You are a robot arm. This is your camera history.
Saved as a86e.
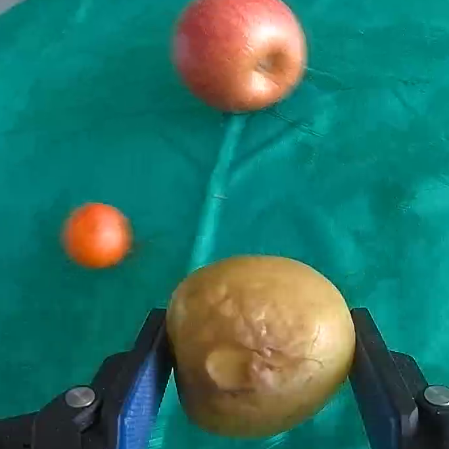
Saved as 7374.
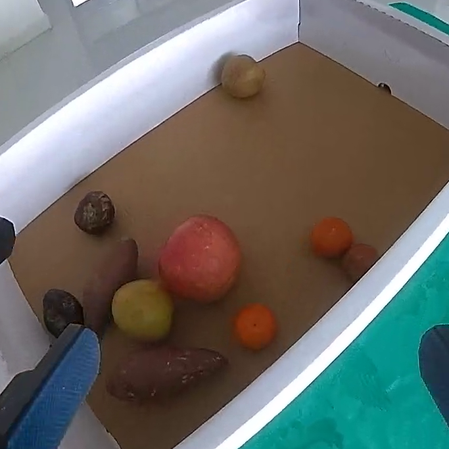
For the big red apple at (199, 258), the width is 56 mm.
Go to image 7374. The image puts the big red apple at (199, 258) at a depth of 270 mm.
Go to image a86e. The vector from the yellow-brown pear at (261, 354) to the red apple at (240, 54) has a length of 145 mm.
